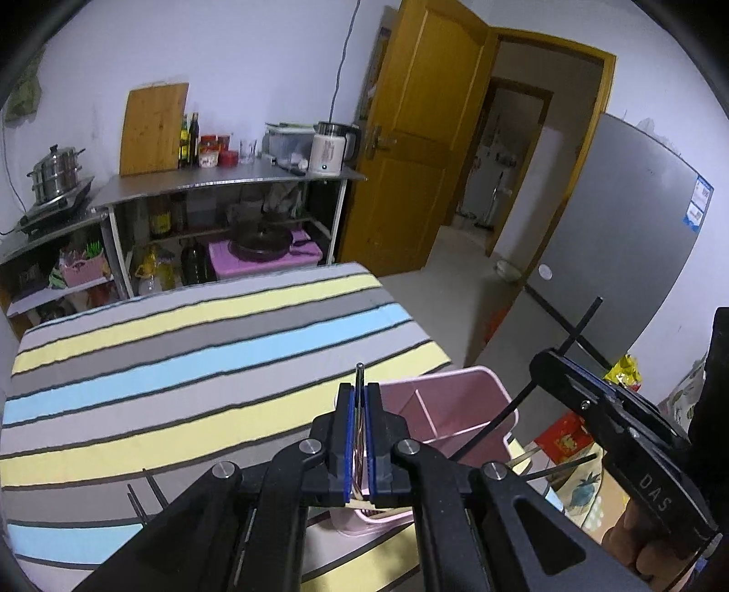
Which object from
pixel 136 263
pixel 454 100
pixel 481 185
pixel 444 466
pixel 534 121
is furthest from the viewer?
pixel 481 185

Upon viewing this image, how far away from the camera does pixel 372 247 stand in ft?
5.481

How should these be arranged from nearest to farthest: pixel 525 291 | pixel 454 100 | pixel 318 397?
pixel 318 397, pixel 525 291, pixel 454 100

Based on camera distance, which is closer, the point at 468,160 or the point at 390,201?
the point at 390,201

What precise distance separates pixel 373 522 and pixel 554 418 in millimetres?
1182

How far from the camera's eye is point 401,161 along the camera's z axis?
134.5 cm

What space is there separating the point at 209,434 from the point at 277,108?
149.9 cm

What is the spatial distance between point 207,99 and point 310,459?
1.515 metres

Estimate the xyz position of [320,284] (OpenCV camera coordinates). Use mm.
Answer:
(-76, -61, 516)

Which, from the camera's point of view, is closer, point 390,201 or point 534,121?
point 390,201

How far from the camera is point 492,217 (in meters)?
3.420

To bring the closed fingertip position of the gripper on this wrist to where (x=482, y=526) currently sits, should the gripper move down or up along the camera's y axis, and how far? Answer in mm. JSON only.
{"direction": "down", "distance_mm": 21}

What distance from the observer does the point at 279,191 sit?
1301 millimetres

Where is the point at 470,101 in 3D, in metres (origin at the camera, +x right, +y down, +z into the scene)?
(0.684, -1.345, 1.252)

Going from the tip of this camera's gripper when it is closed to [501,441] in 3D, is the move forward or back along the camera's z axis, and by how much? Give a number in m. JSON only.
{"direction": "forward", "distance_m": 0.083}

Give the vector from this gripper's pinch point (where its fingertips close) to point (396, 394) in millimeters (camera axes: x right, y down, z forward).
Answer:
(29, 26, 87)

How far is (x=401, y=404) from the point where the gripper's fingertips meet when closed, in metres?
0.111

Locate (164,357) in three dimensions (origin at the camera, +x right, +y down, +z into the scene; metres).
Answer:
(-0.272, 0.055, 0.316)

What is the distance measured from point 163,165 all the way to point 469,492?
1.471 m

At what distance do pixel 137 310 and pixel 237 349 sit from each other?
0.690 ft

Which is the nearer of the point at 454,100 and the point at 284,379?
the point at 284,379

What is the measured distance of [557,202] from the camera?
1.991 meters

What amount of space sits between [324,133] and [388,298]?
2.897ft

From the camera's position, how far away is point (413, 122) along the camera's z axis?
1197 mm

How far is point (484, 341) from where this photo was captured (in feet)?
5.429

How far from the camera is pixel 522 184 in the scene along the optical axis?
2.230 m

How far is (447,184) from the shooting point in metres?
1.677
